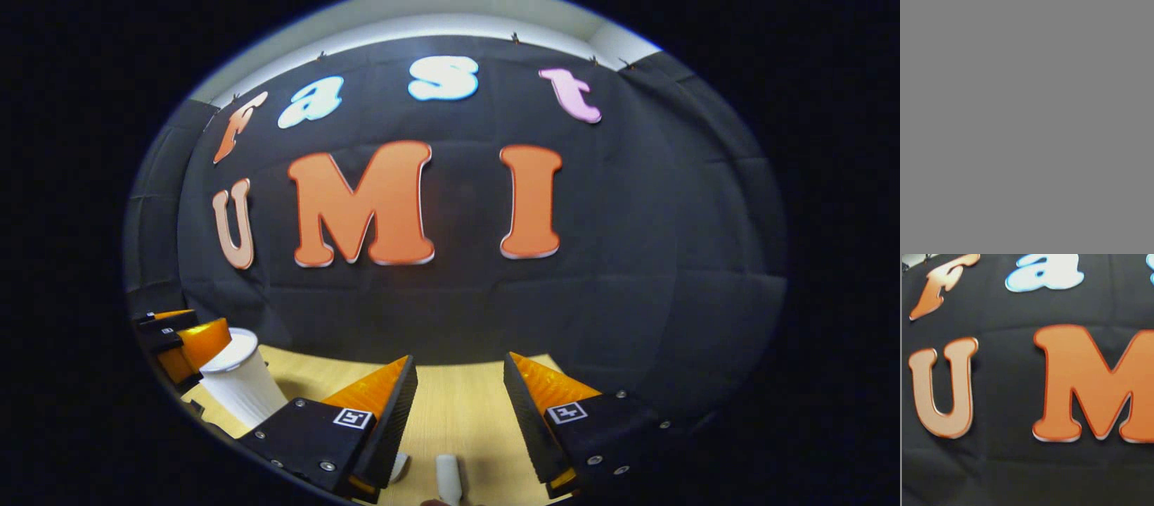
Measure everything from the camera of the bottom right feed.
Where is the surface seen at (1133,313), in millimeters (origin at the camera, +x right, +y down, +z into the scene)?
(154, -126, 290)

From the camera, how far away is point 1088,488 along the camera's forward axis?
28.6cm

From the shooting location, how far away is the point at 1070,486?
0.294 metres

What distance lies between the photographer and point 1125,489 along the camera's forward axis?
269 millimetres

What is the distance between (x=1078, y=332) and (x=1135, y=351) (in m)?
0.091

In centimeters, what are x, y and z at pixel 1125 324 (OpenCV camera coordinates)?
(13.9, -10.3, 29.2)

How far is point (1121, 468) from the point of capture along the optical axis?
0.904ft

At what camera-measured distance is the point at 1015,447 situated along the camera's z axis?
326mm

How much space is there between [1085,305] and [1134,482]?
0.333 meters

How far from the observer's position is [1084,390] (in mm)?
295

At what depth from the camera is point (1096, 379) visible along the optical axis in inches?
11.55

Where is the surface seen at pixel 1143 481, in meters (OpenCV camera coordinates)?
(0.179, 0.179, 0.263)

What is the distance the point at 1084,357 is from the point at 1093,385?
0.049 metres

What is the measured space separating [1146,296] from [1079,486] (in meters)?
0.376

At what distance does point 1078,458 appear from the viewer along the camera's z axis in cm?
29.6

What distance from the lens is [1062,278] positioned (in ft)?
1.060

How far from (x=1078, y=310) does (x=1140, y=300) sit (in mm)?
105

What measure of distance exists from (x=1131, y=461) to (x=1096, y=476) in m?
0.062
